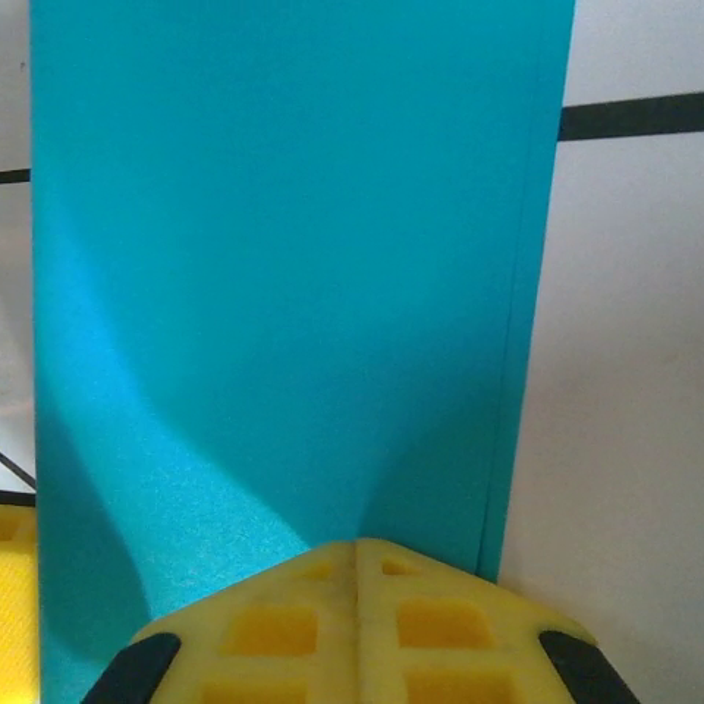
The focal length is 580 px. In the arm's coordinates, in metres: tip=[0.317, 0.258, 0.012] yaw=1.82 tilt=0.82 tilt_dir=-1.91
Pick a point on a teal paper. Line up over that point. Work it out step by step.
Teal paper: at (292, 194)
Where the gripper would land: (368, 565)
Error right in the image ≈ -0.003 m
Error up in the image ≈ 0.060 m
Image right, in the arm's axes = (cos(yaw), sin(yaw)) = (cos(1.82), sin(1.82)) = (-0.247, 0.969)
Image up, in the arm's axes = (-sin(yaw), cos(yaw)) = (-0.969, -0.247)
Move = error right * image right + error up * image up = -0.003 * (-0.247, 0.969) + 0.060 * (-0.969, -0.247) = (-0.057, -0.018) m
Goal = tip + move = (0.317, 0.258) + (-0.057, -0.018) = (0.260, 0.240) m
Length of the move = sqrt((-0.057)^2 + (-0.018)^2) = 0.060 m
Lined up to begin with (within 0.02 m)? 0.060 >= 0.02, so no
